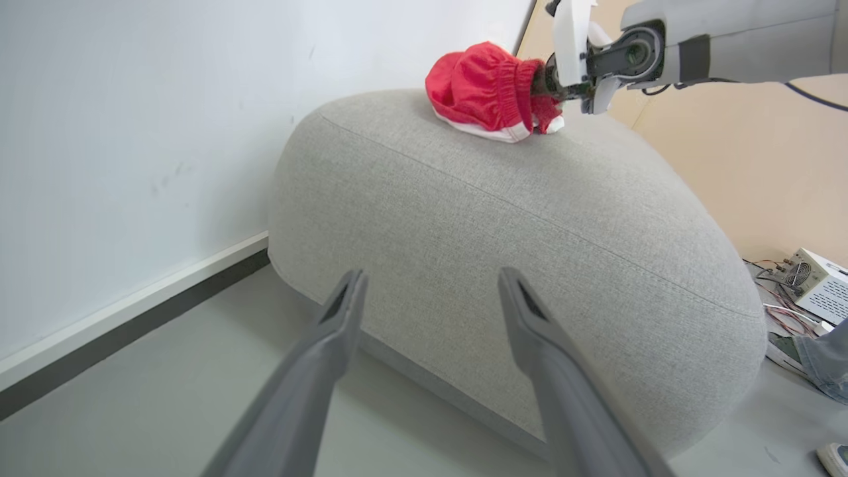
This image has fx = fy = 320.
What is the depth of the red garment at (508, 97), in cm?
35.8
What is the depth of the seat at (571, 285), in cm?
31.3
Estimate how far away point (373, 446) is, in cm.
39.3
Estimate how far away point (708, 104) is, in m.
1.116
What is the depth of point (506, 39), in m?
1.182
